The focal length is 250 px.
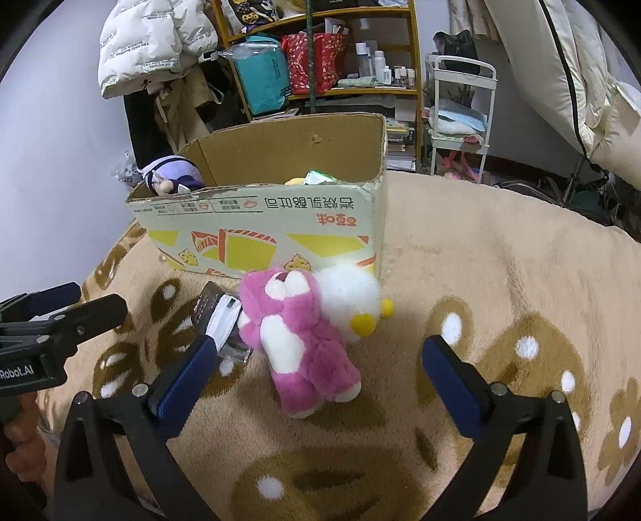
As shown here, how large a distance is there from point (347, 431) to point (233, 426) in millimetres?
89

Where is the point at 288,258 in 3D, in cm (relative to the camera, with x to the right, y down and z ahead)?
(-2.5, -0.6, 19.7)

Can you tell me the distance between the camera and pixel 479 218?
0.825ft

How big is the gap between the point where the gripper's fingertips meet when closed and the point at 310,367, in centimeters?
3.5

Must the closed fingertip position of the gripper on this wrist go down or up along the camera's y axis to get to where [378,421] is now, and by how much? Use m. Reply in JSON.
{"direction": "down", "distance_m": 0.075}

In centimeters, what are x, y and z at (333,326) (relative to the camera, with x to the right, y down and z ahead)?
(1.0, 4.1, 16.4)

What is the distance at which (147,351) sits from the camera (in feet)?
0.683

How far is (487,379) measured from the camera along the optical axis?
14.6 centimetres

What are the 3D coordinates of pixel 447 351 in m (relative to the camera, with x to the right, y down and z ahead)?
(0.052, 0.035, 0.087)

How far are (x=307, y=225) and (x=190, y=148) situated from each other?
0.753 ft

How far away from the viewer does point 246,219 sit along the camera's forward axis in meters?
0.172

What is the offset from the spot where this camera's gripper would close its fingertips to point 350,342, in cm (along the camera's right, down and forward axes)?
(2.1, 1.8, 4.1)

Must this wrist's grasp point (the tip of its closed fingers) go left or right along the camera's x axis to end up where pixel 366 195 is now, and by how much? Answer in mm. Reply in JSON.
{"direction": "right", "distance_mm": 25}

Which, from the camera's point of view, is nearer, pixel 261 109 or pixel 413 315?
pixel 413 315

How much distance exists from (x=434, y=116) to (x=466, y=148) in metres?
0.142

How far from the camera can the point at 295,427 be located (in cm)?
15.5

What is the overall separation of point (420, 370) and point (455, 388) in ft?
0.351

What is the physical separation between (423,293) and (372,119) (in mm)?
180

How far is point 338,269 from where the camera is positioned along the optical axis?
0.576 ft

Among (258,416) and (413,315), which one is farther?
(413,315)

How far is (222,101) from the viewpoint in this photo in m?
0.872

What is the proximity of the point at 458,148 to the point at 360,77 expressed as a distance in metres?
0.455

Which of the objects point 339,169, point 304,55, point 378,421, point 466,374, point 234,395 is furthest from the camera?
point 304,55

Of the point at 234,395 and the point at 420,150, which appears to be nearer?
the point at 234,395

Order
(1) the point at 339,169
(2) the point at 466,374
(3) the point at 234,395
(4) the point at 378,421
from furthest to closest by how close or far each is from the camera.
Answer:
1. (1) the point at 339,169
2. (3) the point at 234,395
3. (4) the point at 378,421
4. (2) the point at 466,374

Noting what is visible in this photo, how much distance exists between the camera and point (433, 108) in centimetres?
63.3

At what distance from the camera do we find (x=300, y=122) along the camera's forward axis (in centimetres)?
23.9
